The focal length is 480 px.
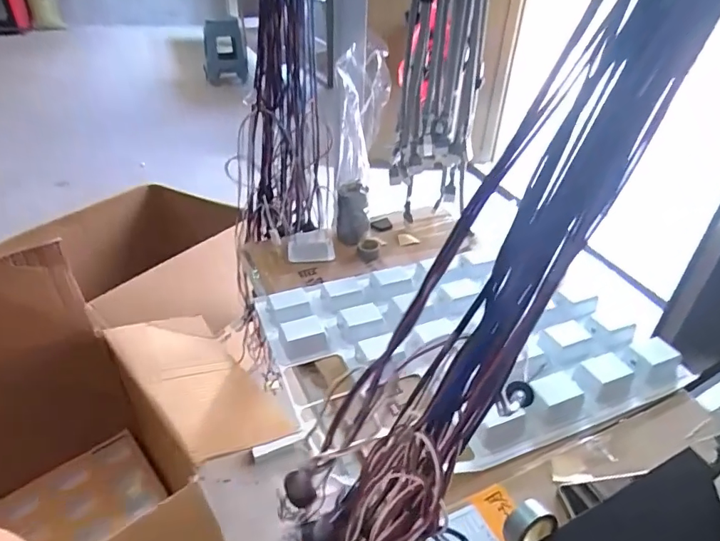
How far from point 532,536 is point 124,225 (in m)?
1.14

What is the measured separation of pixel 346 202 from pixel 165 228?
0.61 meters

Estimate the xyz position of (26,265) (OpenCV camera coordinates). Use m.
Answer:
(-0.523, -0.007, 0.747)

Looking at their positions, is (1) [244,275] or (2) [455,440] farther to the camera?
(1) [244,275]

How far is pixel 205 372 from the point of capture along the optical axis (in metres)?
0.85

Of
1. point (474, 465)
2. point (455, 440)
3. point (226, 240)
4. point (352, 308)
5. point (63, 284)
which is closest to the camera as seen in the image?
point (455, 440)

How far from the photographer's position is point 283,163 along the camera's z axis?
32.72 inches

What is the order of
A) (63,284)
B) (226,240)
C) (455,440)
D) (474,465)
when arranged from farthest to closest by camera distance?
1. (226,240)
2. (63,284)
3. (474,465)
4. (455,440)

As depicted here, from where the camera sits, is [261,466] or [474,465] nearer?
[474,465]

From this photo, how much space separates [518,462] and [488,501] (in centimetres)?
5.7

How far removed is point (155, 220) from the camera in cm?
120.8

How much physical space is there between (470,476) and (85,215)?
3.655 ft

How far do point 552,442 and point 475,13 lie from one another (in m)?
0.61

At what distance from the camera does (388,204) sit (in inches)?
36.00

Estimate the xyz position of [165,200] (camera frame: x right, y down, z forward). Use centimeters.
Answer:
(-48.9, -17.5, 120.2)

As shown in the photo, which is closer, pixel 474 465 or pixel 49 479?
pixel 474 465

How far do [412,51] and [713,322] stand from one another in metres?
0.74

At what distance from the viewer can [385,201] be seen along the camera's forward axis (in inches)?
35.80

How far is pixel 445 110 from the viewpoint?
0.76 meters

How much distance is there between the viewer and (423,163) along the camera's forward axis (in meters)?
0.80

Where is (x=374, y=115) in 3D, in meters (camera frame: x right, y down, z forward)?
(0.023, -0.249, 0.767)

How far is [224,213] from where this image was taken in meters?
1.22

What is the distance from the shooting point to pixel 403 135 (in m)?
0.80
